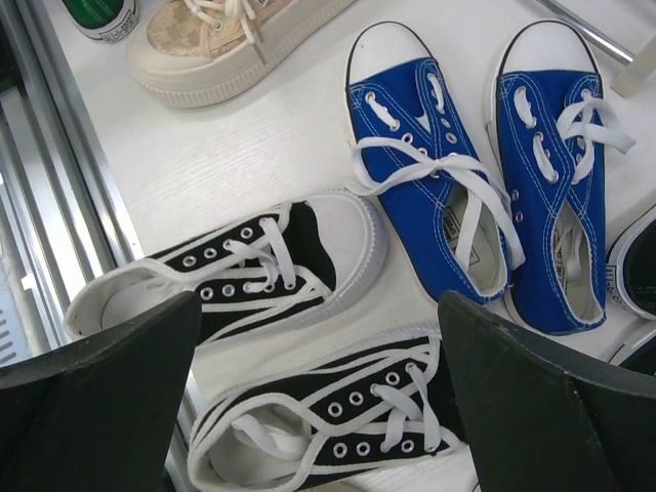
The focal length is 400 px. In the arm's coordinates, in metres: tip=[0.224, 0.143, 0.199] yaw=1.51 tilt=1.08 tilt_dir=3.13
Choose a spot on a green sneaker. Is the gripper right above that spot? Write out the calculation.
Green sneaker: at (108, 21)
Spot straight below the gripper: (342, 320)
Offset right in the picture ≈ -0.228 m
Offset up in the picture ≈ 0.289 m
Picture right, in the arm's axes = (cos(yaw), sin(yaw)) = (cos(1.51), sin(1.51)) = (0.061, 0.998)
Picture up, in the arm's axes = (-sin(yaw), cos(yaw)) = (-0.998, 0.061)
Move = offset right · picture right + offset up · picture up = -0.228 · (0.061, 0.998) + 0.289 · (-0.998, 0.061) = (-0.302, -0.210) m
New position = tip + move = (0.224, 0.143) + (-0.302, -0.210) = (-0.078, -0.067) m
Distance to move = √((-0.302)² + (-0.210)²) = 0.368 m
Lined up (within 0.02 m)? 0.368 ≥ 0.02, so no
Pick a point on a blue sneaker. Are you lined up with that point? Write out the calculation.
Blue sneaker: at (551, 125)
Spot straight below the gripper: (342, 320)
Offset right in the picture ≈ 0.146 m
Offset up in the picture ≈ 0.126 m
Picture right, in the arm's axes = (cos(yaw), sin(yaw)) = (cos(1.51), sin(1.51)) = (0.061, 0.998)
Picture up, in the arm's axes = (-sin(yaw), cos(yaw)) = (-0.998, 0.061)
Move = offset right · picture right + offset up · picture up = 0.146 · (0.061, 0.998) + 0.126 · (-0.998, 0.061) = (-0.117, 0.153) m
New position = tip + move = (0.224, 0.143) + (-0.117, 0.153) = (0.107, 0.296) m
Distance to move = √((-0.117)² + 0.153²) = 0.193 m
Lined up (within 0.02 m)? 0.193 ≥ 0.02, so no
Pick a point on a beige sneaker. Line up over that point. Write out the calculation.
Beige sneaker: at (201, 51)
Spot straight below the gripper: (342, 320)
Offset right in the picture ≈ -0.118 m
Offset up in the picture ≈ 0.223 m
Picture right, in the arm's axes = (cos(yaw), sin(yaw)) = (cos(1.51), sin(1.51)) = (0.061, 0.998)
Picture up, in the arm's axes = (-sin(yaw), cos(yaw)) = (-0.998, 0.061)
Move = offset right · picture right + offset up · picture up = -0.118 · (0.061, 0.998) + 0.223 · (-0.998, 0.061) = (-0.230, -0.104) m
New position = tip + move = (0.224, 0.143) + (-0.230, -0.104) = (-0.006, 0.039) m
Distance to move = √((-0.230)² + (-0.104)²) = 0.252 m
Lined up before moving (within 0.02 m)? 0.252 ≥ 0.02, so no
